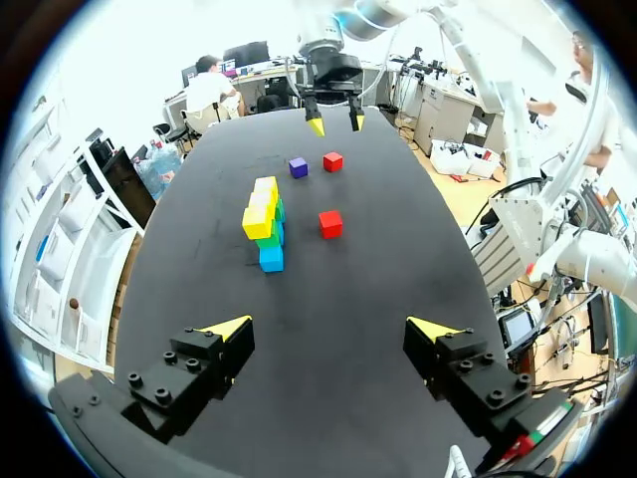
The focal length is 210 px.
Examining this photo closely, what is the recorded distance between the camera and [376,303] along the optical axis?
11.11 inches

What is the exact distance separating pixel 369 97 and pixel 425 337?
3155 mm

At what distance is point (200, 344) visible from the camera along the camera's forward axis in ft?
0.198

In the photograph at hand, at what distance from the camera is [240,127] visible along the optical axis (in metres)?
0.618

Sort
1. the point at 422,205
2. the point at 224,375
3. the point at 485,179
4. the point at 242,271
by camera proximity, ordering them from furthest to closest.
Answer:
the point at 485,179
the point at 422,205
the point at 242,271
the point at 224,375

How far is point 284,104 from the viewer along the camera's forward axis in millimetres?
1988

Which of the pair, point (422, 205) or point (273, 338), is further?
point (422, 205)

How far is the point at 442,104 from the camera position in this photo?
1.368 m

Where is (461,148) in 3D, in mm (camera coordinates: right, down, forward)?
(1339, -956, 1635)

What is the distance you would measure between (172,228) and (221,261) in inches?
6.78

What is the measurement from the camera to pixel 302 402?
205 mm

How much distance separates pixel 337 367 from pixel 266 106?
2.516m

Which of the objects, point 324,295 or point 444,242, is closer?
point 324,295

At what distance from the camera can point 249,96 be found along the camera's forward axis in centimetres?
225.4

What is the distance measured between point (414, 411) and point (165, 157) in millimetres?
2325

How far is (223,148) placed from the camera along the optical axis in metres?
0.533

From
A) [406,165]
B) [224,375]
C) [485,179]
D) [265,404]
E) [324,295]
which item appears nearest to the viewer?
[224,375]

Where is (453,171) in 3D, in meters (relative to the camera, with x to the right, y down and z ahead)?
(1.232, -0.710, 1.708)

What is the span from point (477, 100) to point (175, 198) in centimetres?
259.6

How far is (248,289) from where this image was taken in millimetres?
293

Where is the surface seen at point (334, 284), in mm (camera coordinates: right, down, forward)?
(10, 58, 300)

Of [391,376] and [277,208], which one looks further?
[277,208]

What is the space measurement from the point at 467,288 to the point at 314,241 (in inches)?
10.67
